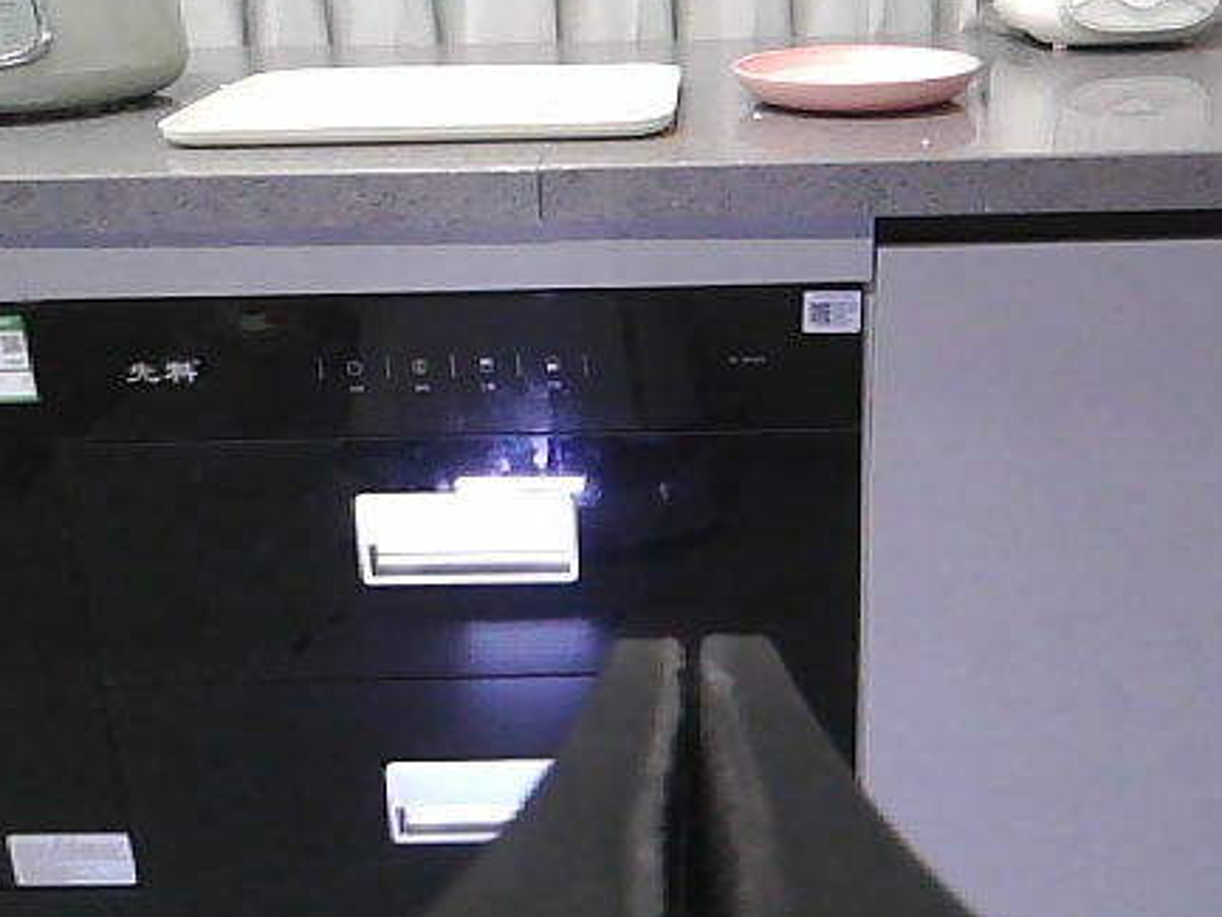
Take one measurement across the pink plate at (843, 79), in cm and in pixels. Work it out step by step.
Real size ≈ 17.5 cm
Opposite edges: (737, 79), (969, 79)
Apparent size = 969 − 737 = 232 px
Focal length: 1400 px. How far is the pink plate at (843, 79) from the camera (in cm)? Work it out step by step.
Depth = focal length × real size / apparent size = 1400 × 17.5 / 232 = 105.6 cm
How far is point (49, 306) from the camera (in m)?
0.98
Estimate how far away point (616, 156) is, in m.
0.96
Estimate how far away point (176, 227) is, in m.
0.95
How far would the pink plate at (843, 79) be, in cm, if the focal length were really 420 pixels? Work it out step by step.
Depth = focal length × real size / apparent size = 420 × 17.5 / 232 = 31.7 cm
